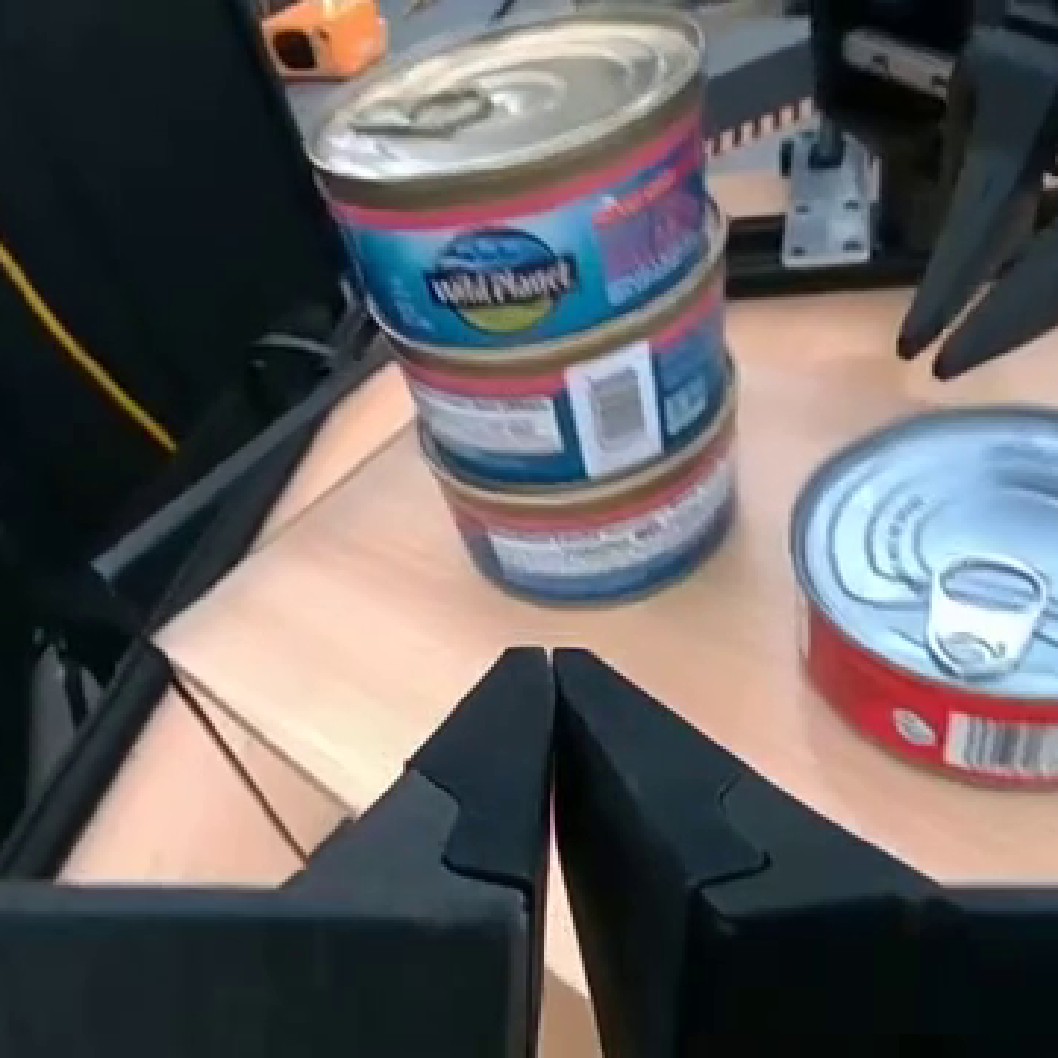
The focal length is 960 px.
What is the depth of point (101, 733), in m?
0.466
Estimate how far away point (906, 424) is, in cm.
19.4
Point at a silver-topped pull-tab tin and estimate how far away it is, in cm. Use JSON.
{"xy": [983, 627], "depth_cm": 17.5}
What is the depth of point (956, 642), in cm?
17.6
